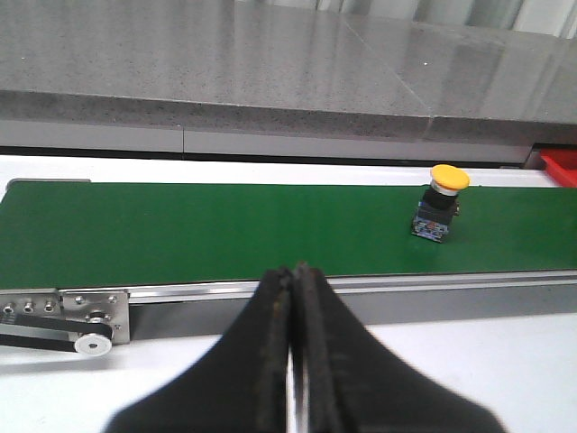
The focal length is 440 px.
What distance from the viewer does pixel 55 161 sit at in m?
0.611

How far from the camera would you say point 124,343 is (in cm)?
40.1

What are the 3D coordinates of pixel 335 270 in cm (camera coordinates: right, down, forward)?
(4.4, 6.9, 41.4)

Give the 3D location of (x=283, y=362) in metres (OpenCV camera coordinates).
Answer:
(-0.001, 0.029, 0.079)

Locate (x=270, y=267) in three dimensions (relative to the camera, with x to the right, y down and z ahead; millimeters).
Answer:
(-17, 65, 405)

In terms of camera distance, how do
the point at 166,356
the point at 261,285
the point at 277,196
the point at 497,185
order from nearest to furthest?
the point at 261,285 < the point at 166,356 < the point at 277,196 < the point at 497,185

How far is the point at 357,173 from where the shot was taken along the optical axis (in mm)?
695

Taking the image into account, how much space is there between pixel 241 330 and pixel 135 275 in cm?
31.9

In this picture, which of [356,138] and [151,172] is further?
[356,138]

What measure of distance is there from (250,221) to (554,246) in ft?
1.089

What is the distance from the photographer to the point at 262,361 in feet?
0.231

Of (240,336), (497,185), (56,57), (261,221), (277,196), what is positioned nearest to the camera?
(240,336)

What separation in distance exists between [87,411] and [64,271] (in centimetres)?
11.2

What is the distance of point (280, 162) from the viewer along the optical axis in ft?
2.308

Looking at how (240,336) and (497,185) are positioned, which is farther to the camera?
(497,185)

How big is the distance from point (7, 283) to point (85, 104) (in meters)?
0.307

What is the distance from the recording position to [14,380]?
360 millimetres

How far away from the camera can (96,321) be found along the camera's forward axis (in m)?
0.363

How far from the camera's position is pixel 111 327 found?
38.0cm

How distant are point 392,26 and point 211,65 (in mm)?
620

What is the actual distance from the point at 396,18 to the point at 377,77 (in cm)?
53.2

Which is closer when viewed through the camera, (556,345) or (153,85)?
(556,345)

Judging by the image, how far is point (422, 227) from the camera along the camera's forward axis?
1.520 feet
